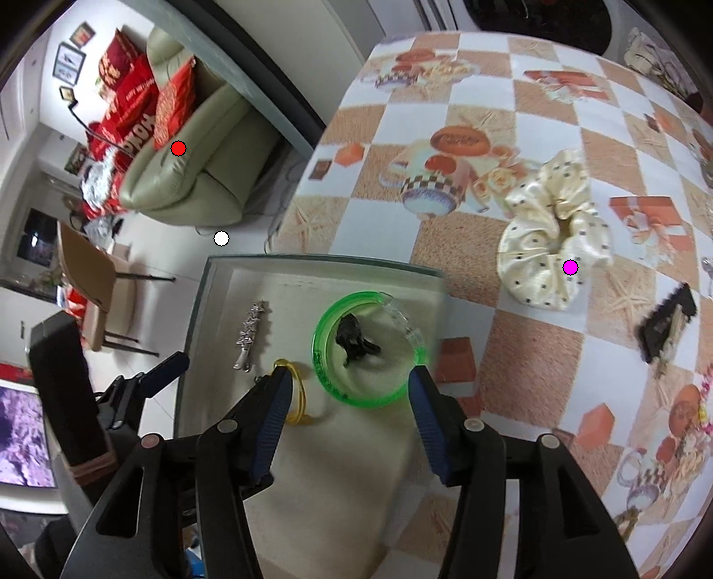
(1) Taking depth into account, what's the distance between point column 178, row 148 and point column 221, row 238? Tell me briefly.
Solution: About 24.7 inches.
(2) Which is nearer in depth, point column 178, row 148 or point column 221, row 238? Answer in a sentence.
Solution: Pretty sure it's point column 178, row 148.
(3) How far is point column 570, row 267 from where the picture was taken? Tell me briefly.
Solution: 4.6 inches from the camera.
